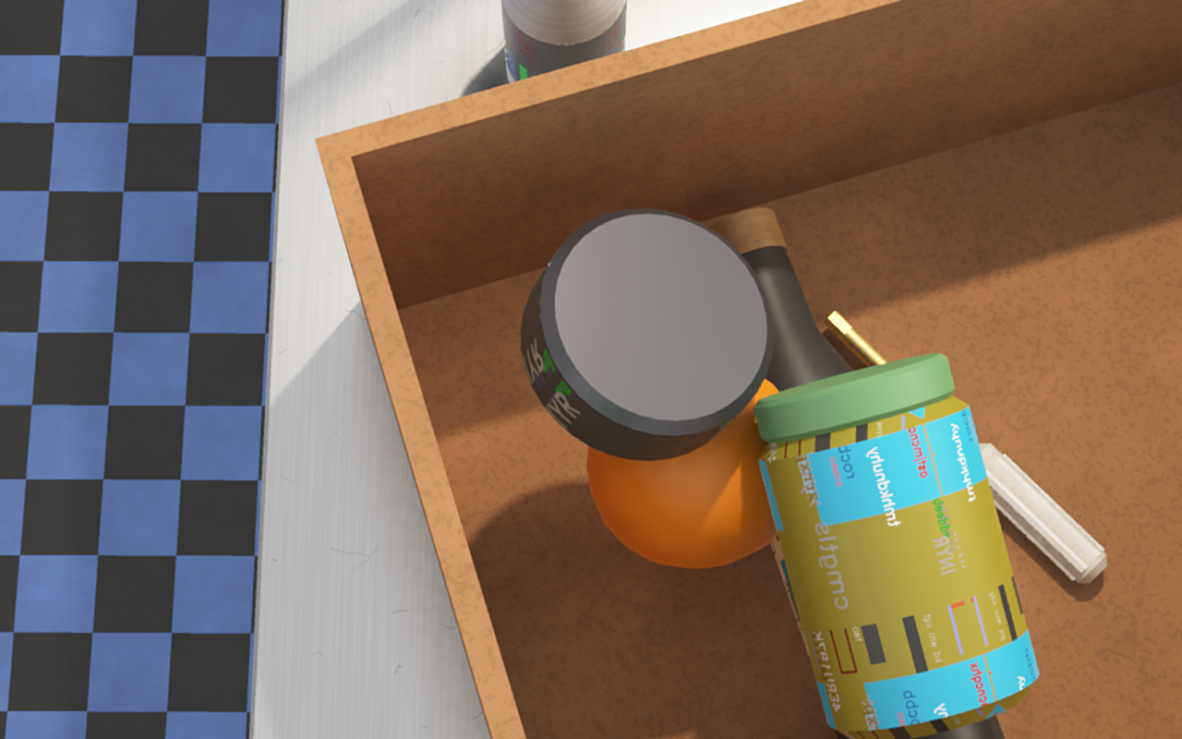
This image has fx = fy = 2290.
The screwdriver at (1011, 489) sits 36.0 inches from the camera.
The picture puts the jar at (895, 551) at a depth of 30.1 inches.
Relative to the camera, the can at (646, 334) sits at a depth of 30.9 inches.
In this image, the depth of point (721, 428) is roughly 31.3 inches.
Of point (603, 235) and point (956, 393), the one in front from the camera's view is point (603, 235).
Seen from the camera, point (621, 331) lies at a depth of 30.8 inches.
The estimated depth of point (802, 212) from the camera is 38.1 inches.
